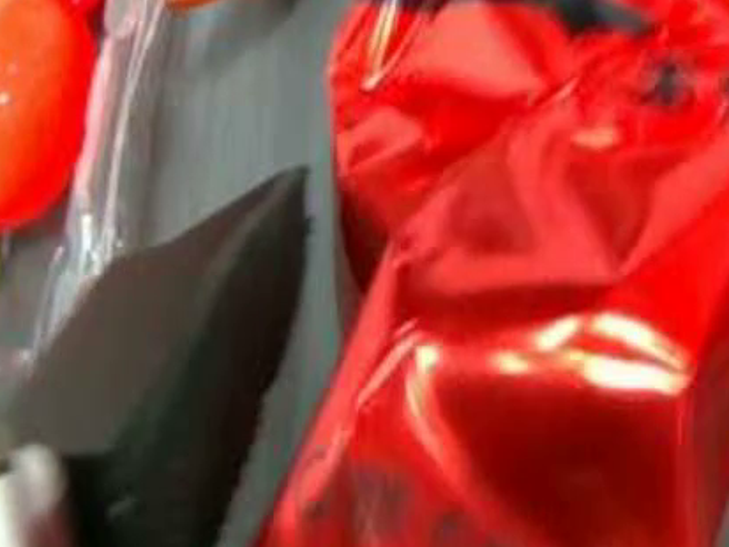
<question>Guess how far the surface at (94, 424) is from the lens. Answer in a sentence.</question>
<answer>In this image, the depth of the surface at (94, 424) is roughly 9.1 centimeters.</answer>
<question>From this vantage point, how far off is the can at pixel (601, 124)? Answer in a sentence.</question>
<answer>The distance from the camera to the can at pixel (601, 124) is 8.9 centimeters.</answer>
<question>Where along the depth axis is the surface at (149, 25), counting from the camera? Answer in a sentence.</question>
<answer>In camera coordinates, the surface at (149, 25) has a depth of 16.1 centimeters.</answer>
